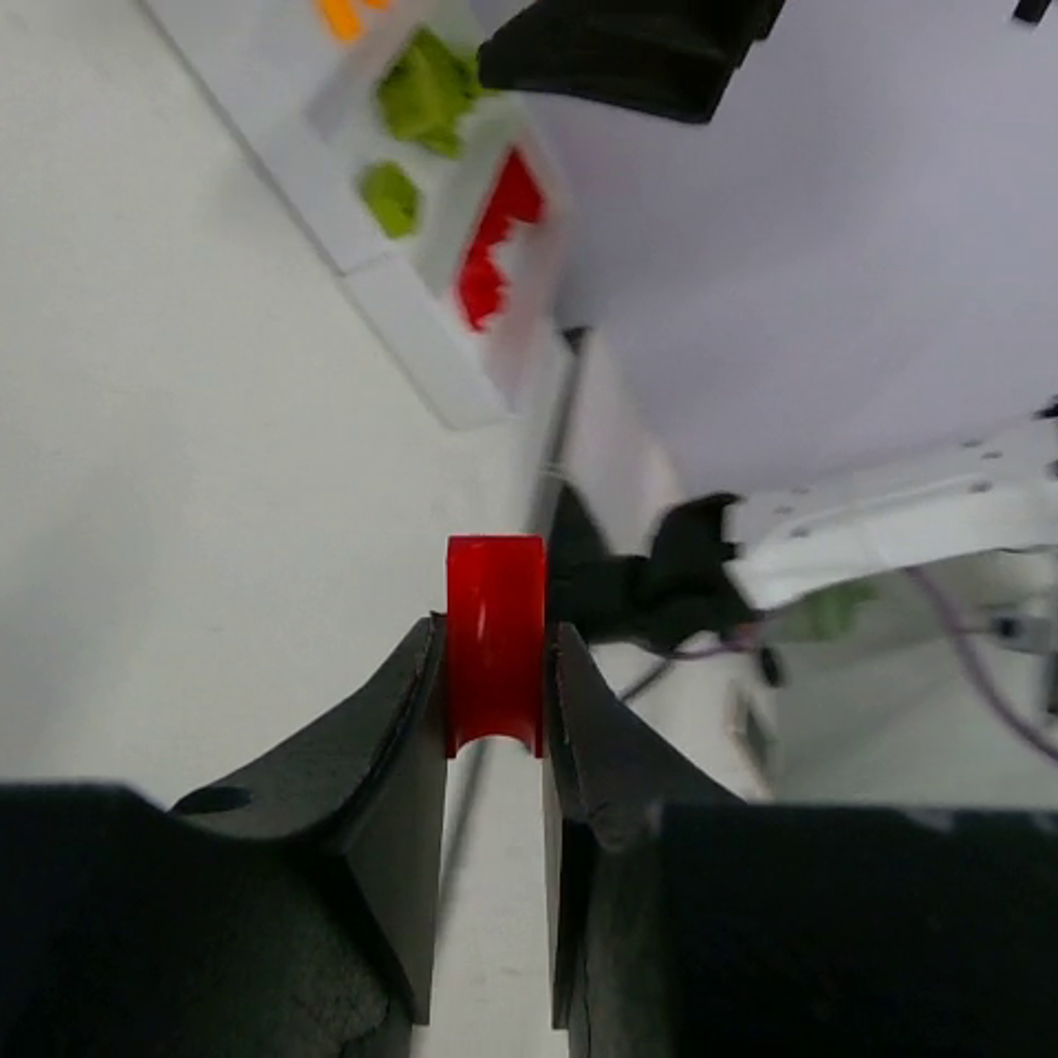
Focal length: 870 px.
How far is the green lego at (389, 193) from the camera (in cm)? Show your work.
Actual size ~ 4.4 cm
Edge pixels: (371, 166), (414, 230)
Size in pixels = sqrt((414 - 371)**2 + (230 - 166)**2) = 77 px
Distance from the camera = focal length * actual size / size in pixels = 870 * 4.4 / 77 = 49.7 cm
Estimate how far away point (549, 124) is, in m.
0.66
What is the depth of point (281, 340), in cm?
43.1
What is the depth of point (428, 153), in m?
0.59
